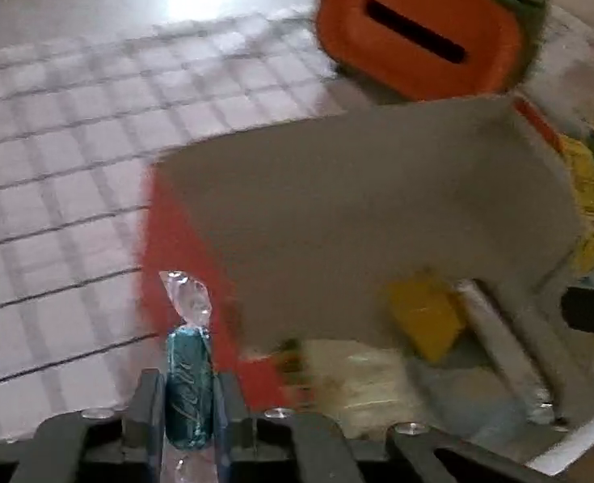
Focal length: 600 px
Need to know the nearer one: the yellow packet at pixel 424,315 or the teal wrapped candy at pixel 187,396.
the teal wrapped candy
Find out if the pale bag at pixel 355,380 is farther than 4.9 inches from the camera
yes
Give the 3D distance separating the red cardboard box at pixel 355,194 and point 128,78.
around 22.7 centimeters
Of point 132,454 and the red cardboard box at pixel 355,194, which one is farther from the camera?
the red cardboard box at pixel 355,194
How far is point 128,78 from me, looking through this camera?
around 48.6 centimeters
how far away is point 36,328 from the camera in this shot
around 32.5 centimeters
